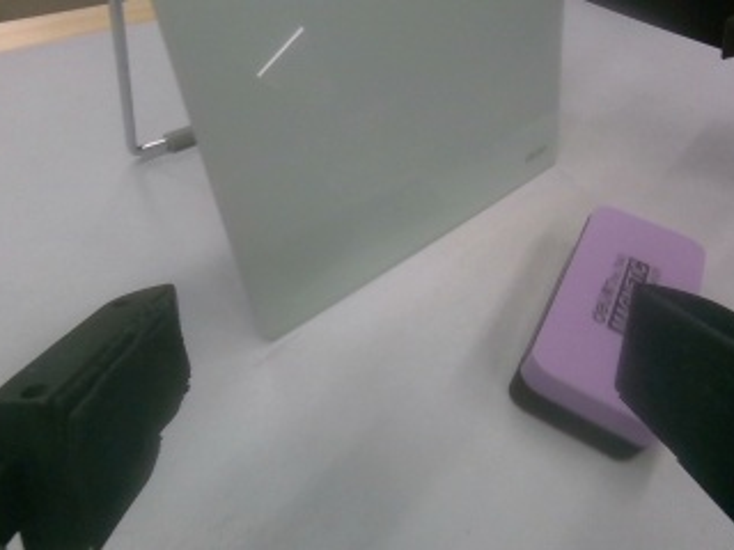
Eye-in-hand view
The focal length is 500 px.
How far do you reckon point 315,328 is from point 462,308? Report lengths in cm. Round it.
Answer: 7 centimeters.
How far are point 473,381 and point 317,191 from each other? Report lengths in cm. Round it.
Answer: 10 centimeters.
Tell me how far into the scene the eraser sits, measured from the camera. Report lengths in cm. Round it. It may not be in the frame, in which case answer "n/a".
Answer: 19 centimeters.
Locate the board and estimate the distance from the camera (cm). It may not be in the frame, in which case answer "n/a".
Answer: 370,138, 20 centimeters
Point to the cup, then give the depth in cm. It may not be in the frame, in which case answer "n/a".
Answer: n/a
